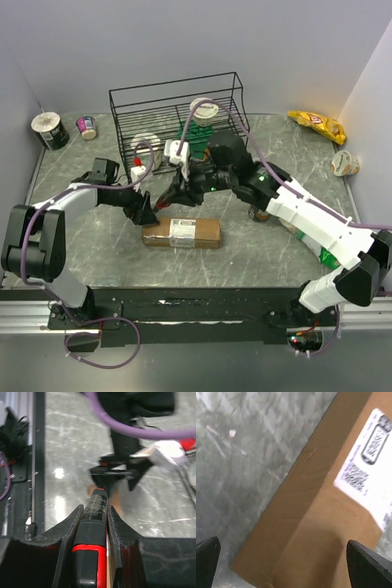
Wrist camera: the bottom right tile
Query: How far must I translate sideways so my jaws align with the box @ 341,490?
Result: 3.9 cm right, approximately.
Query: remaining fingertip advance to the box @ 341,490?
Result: 3.6 cm in the pointing direction.
